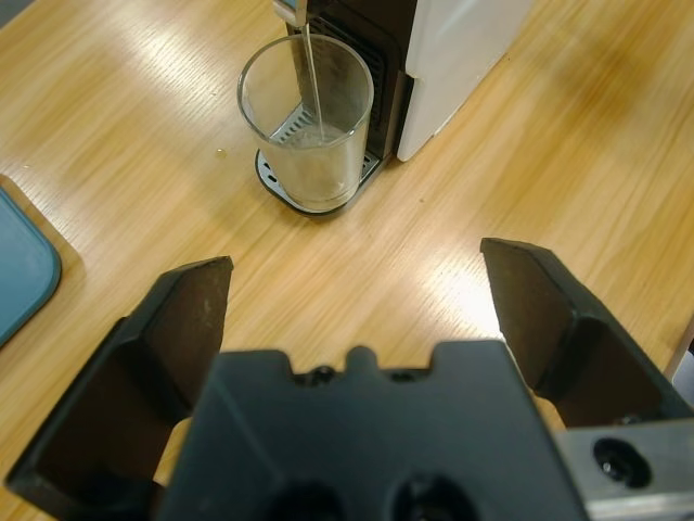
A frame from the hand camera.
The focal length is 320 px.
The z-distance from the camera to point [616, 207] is 11.1 in.
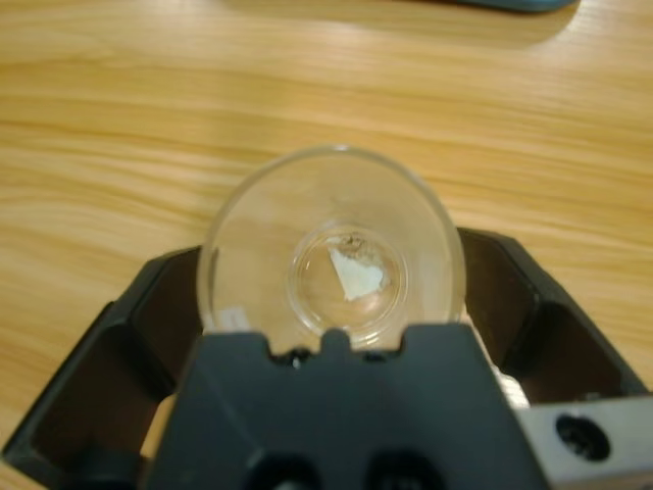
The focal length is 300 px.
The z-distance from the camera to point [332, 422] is 1.7 in.
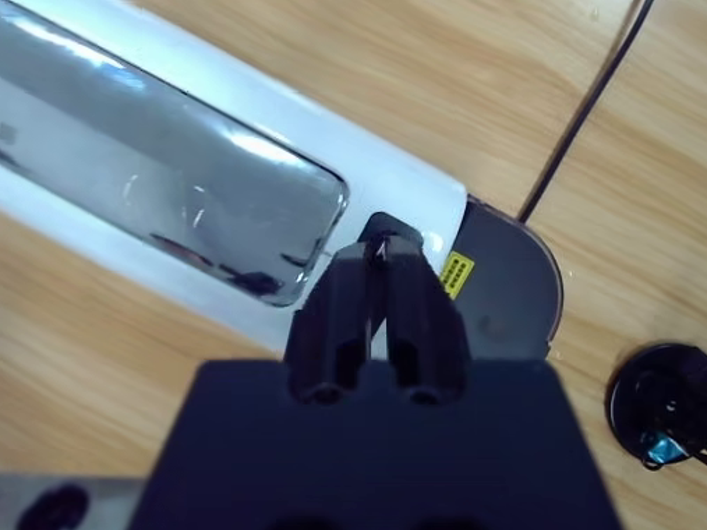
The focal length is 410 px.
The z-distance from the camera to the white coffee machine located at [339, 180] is 5.5 in.
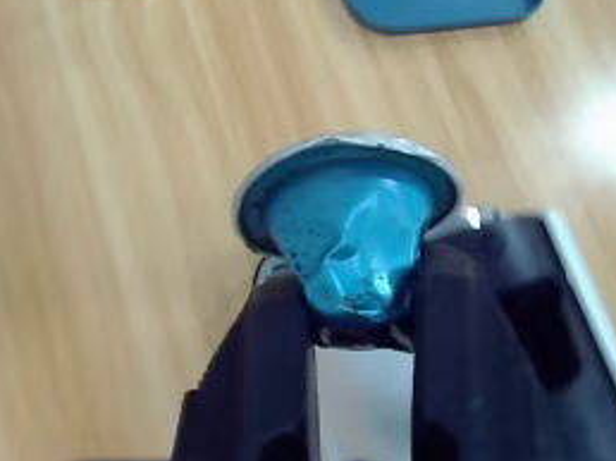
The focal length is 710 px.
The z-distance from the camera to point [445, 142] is 20.0 in.
